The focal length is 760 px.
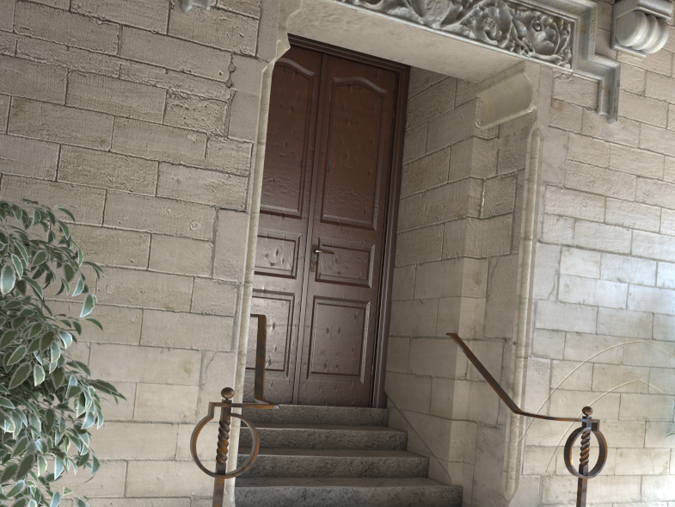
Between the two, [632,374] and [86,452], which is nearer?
[86,452]

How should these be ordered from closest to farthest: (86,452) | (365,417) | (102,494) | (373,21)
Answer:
1. (86,452)
2. (102,494)
3. (373,21)
4. (365,417)

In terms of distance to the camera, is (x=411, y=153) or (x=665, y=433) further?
(x=411, y=153)

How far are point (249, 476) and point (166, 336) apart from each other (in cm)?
105

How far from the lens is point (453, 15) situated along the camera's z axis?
3396mm

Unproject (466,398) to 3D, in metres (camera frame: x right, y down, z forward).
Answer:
(0.65, 0.73, 3.75)

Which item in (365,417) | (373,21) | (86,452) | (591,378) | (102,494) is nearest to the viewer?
(86,452)

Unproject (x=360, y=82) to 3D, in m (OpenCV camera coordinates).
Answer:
(0.14, -1.00, 4.57)

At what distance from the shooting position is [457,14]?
340 centimetres

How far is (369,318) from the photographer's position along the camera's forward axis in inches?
176

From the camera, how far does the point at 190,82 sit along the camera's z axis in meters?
2.94

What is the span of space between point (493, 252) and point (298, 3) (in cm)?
148

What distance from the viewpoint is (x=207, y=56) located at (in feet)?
9.74

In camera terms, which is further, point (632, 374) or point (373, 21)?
point (632, 374)

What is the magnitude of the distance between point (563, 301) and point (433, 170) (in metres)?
1.10

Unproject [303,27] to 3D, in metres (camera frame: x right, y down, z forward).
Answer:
(-0.15, -0.99, 3.46)

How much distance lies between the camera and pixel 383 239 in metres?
4.55

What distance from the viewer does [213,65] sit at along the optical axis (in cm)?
298

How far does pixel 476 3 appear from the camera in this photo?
11.2 ft

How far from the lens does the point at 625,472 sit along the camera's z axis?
11.9 ft

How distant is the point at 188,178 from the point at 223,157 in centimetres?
16

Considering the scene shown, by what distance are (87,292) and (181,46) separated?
3.93 feet

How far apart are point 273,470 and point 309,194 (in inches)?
62.2
